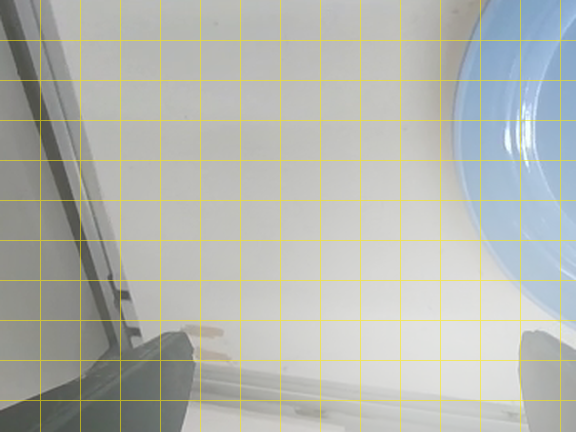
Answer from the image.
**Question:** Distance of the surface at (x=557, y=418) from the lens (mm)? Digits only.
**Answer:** 108

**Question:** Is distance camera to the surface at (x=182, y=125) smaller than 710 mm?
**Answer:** yes

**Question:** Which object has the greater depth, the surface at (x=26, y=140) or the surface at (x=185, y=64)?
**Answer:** surface at (x=26, y=140)

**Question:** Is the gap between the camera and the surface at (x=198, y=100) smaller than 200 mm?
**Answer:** no

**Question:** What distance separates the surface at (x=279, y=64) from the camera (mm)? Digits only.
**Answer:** 296

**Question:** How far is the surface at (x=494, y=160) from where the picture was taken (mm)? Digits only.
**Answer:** 252

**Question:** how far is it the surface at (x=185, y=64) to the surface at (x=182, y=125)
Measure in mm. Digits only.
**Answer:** 31

